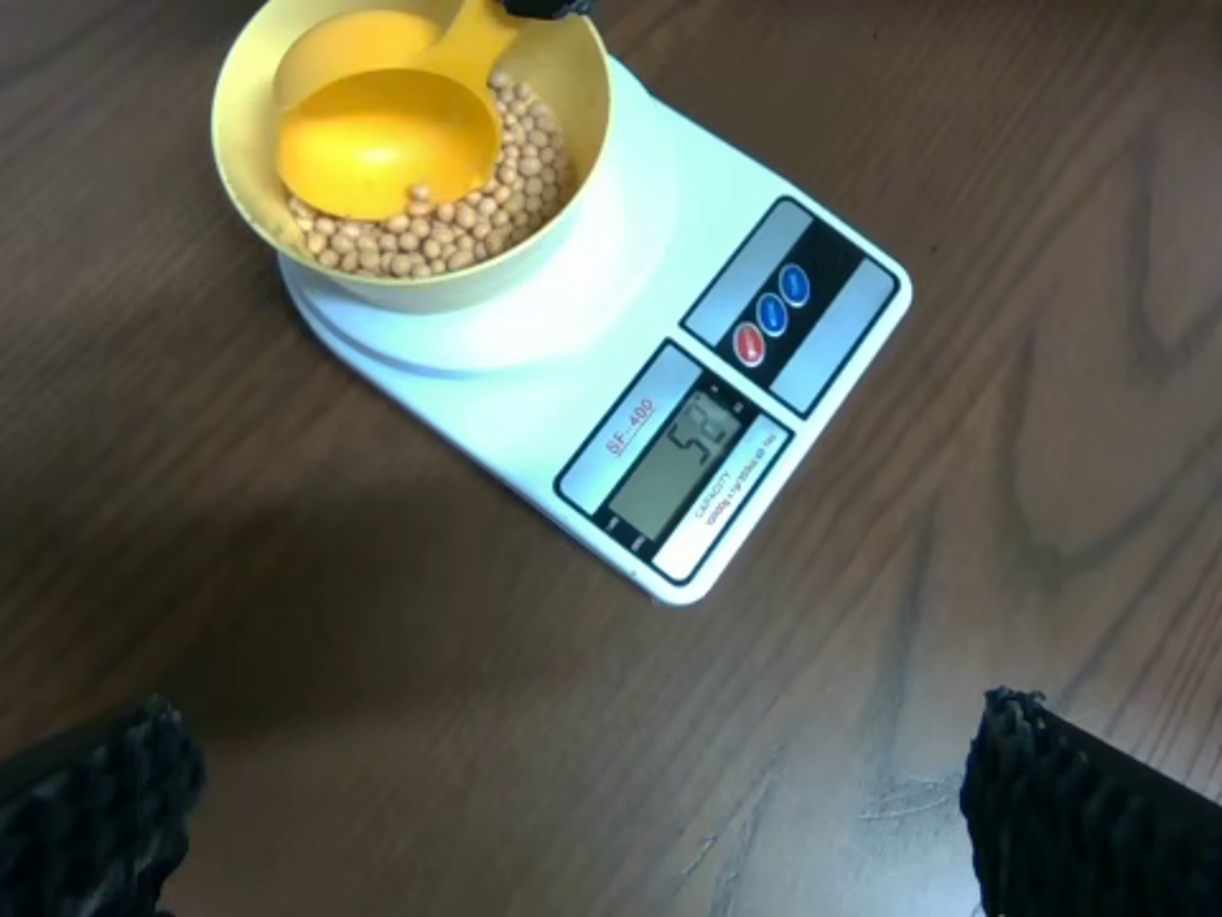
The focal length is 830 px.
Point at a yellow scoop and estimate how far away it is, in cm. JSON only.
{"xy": [388, 123], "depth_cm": 25.1}
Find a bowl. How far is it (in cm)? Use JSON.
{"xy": [558, 52], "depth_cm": 26.2}
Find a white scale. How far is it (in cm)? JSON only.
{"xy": [637, 383], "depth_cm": 28.2}
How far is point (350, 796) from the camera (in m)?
0.26
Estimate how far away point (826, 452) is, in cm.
29.7
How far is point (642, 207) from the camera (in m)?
0.29
